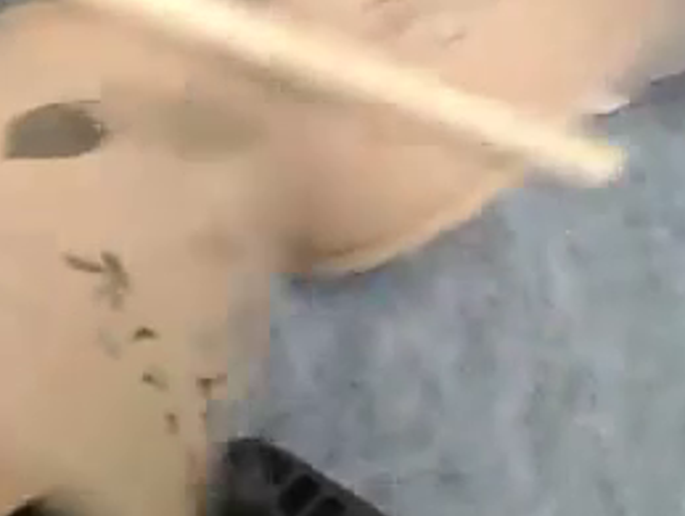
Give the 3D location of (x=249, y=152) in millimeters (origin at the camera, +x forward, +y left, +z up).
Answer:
(156, 12, 14)

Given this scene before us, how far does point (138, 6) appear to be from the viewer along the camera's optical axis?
0.509ft

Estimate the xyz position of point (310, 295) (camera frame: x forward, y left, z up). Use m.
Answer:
(0.214, 0.006, -0.007)

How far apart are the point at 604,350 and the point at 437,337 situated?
4.5 cm

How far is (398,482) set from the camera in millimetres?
221

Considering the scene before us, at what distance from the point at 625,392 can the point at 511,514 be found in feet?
0.135

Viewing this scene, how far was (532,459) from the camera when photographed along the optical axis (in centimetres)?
24.1

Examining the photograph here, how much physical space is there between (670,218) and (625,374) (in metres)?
0.039

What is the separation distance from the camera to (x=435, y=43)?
156 millimetres

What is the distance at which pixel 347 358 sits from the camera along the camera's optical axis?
0.218 m

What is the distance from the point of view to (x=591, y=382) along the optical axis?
0.827ft

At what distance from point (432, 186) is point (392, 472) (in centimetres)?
7.9

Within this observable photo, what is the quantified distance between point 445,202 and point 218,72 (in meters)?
0.035

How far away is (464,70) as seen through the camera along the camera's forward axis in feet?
0.514

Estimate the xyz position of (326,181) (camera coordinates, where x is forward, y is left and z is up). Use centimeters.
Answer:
(16.4, 0.2, 1.1)

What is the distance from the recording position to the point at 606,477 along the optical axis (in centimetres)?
25.2

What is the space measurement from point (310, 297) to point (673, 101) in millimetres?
111

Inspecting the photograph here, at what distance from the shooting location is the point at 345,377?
0.712 ft
